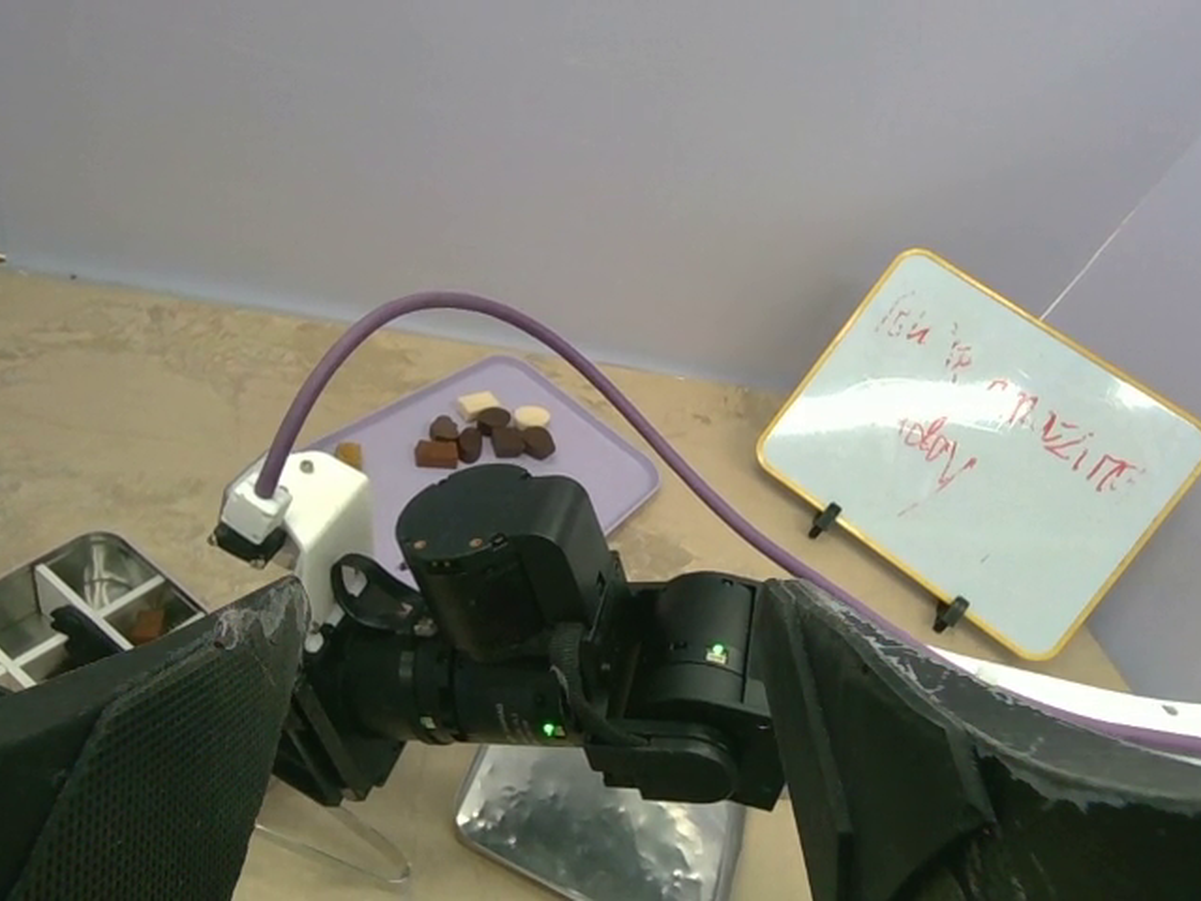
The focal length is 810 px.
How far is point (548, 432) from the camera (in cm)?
76.0
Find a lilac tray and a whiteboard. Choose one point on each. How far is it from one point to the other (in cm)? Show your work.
Lilac tray: pixel (610, 479), depth ≈ 76.5 cm
Whiteboard: pixel (986, 470), depth ≈ 79.2 cm
Offset in the image plane ≈ 37.1 cm
Depth offset = 79.2 - 76.5 = 2.7 cm
Distance = sqrt(offset in the image plane^2 + depth offset^2) = sqrt(37.1^2 + 2.7^2) = 37.2 cm
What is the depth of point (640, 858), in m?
0.52
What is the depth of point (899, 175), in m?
0.83
